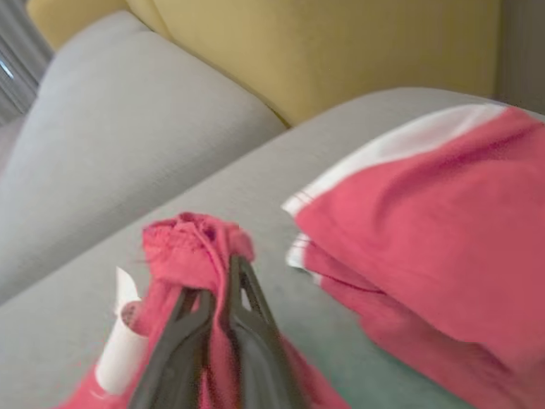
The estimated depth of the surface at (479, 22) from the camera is 0.504 m.
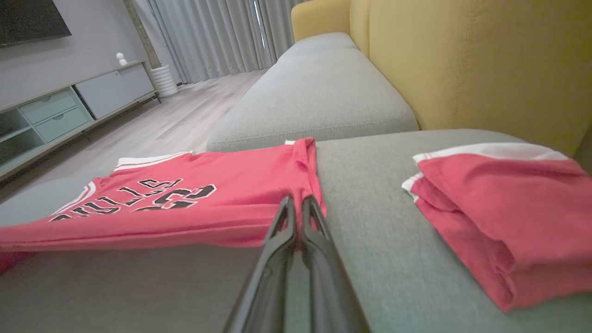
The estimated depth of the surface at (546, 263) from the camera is 0.128 m.
